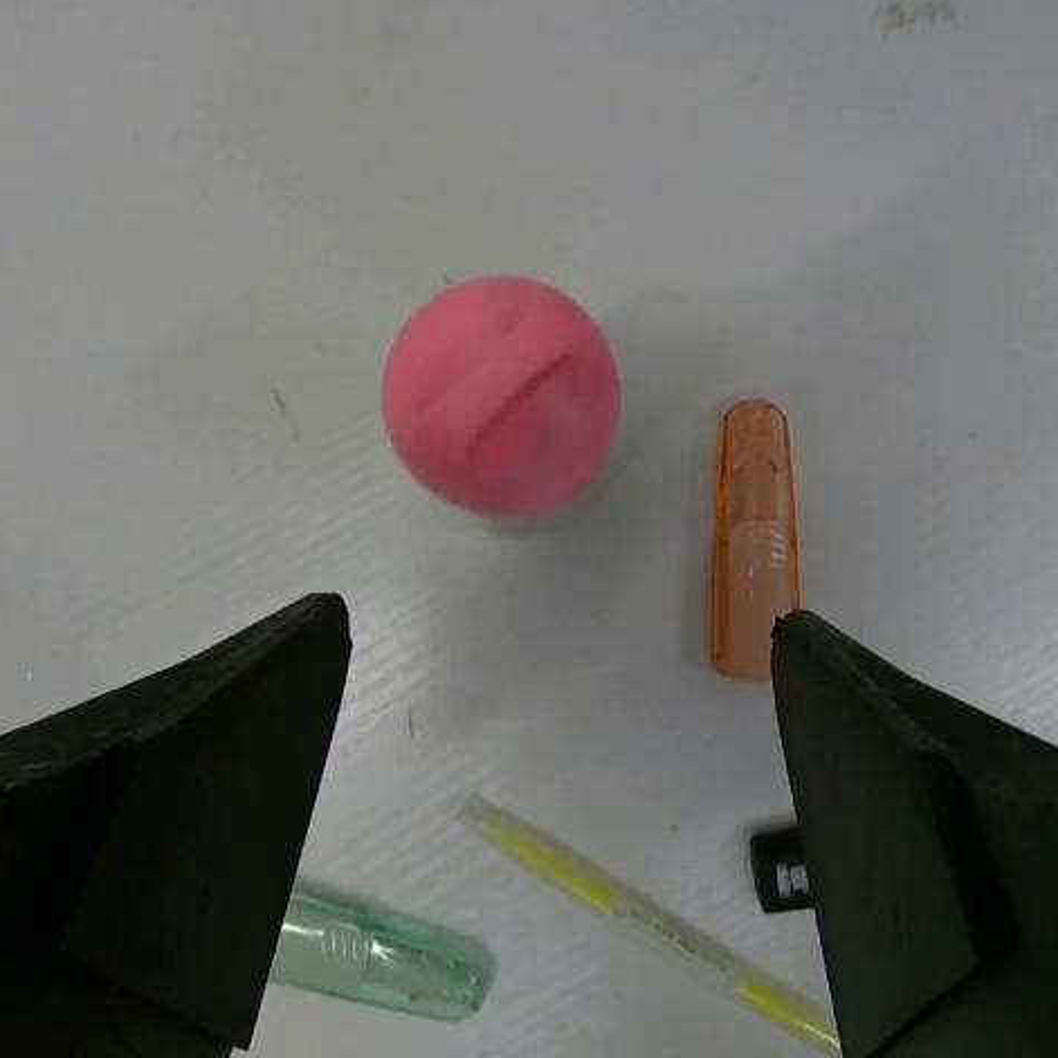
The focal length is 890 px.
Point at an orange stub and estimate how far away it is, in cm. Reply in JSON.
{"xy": [758, 562], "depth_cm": 26.6}
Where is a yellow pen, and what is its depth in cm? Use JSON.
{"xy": [513, 834], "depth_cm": 27.0}
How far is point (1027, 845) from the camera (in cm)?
6.3
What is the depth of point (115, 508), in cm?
26.6
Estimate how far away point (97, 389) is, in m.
0.267
